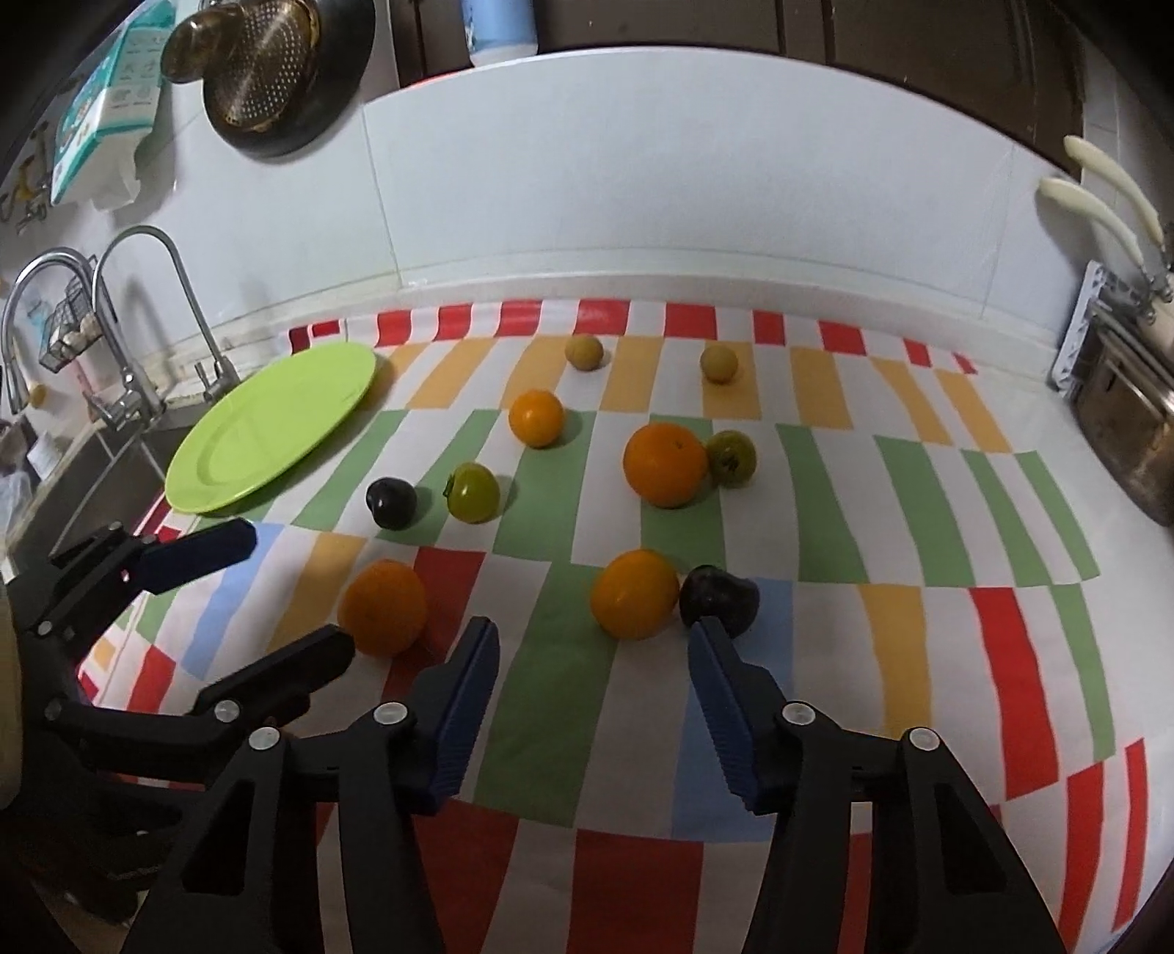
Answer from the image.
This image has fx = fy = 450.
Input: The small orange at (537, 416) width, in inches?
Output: 1.3 in.
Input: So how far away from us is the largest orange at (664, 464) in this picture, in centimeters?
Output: 20.0 cm.
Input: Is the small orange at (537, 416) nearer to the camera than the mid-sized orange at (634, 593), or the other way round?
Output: The mid-sized orange.
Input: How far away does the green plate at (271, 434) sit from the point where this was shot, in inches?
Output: 11.7 in.
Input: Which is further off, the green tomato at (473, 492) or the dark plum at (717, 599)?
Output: The green tomato.
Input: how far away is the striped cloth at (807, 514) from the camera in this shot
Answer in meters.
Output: 0.209 m.
